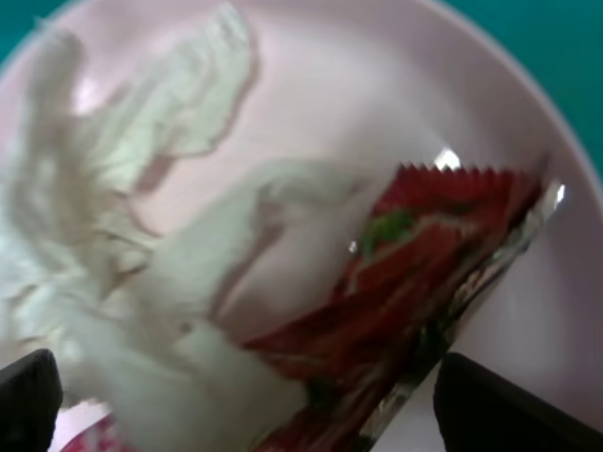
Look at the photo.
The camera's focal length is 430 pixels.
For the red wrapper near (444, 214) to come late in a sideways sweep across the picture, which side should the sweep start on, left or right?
left
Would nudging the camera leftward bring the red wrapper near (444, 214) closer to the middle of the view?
no
